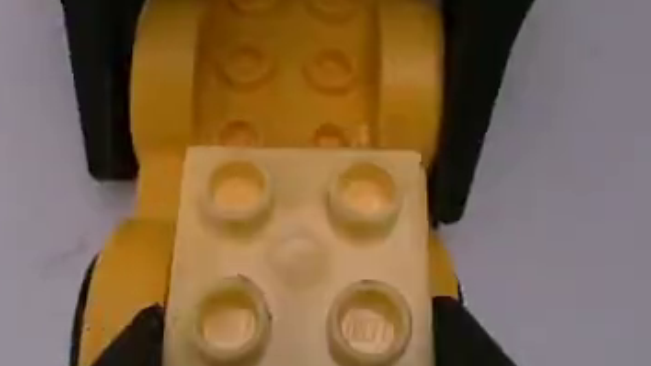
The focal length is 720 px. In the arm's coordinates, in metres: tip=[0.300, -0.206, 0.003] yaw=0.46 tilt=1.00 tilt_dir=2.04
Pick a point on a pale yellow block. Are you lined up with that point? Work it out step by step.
Pale yellow block: at (300, 249)
Going straight down, the gripper lands at: (300, 341)
Error right in the picture ~ 0.001 m
Error up in the picture ~ 0.009 m
Picture right, in the arm's axes = (cos(yaw), sin(yaw)) = (cos(0.46), sin(0.46)) = (0.896, 0.444)
Picture up, in the arm's axes = (-sin(yaw), cos(yaw)) = (-0.444, 0.896)
Move = error right * picture right + error up * picture up = 0.001 * (0.896, 0.444) + 0.009 * (-0.444, 0.896) = (-0.003, 0.009) m
Target = tip + move = (0.300, -0.206) + (-0.003, 0.009) = (0.297, -0.197) m
Length of the move = sqrt((-0.003)**2 + 0.009**2) = 0.009 m
Lined up (within 0.02 m)? 0.009 < 0.02, so yes
